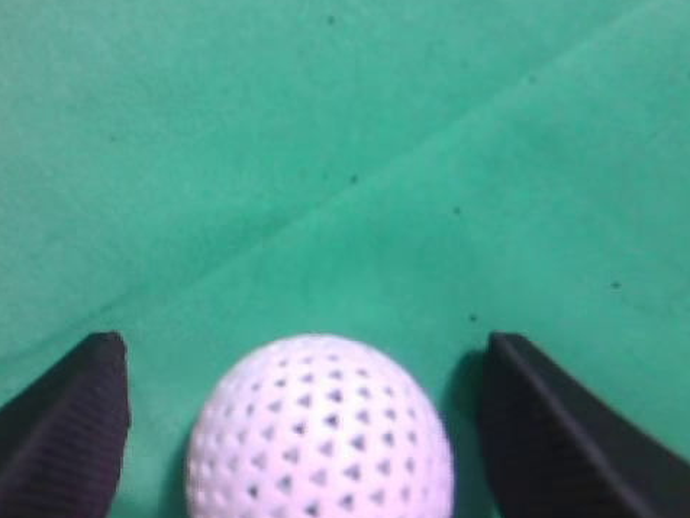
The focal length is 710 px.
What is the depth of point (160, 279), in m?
0.130
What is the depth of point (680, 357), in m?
0.133
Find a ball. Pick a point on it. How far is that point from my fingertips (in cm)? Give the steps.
Where the fingertips would meet: at (310, 388), depth ≈ 12.0 cm
Ball: at (321, 450), depth ≈ 9.0 cm
Ahead = object depth - fingertip depth = 9.0 - 12.0 = -3.0 cm
Right of the fingertips ≈ 0.1 cm
Down from the fingertips ≈ 0.0 cm
Total distance = √(ahead² + right² + down²) = √((-3.0)² + 0.1² + 0.0²) = 3.0 cm
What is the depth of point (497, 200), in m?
0.130
